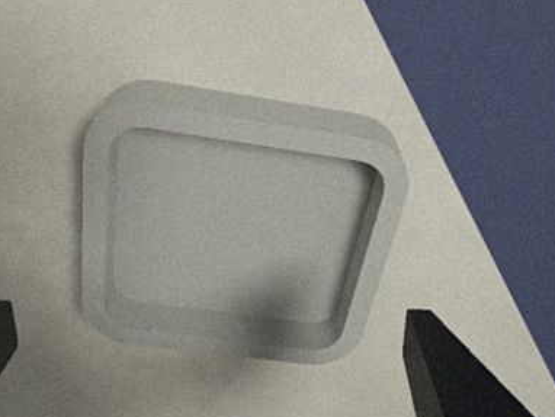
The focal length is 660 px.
I'd like the distance from the camera to the tray at pixel (236, 223). Report lengths in inches. Round it.
9
I'd like the distance from the camera to the point at (176, 300). Report lengths in inches. Round it.
9
I'd like the distance from the camera to the point at (93, 342). Report lengths in inches. Round it.
10
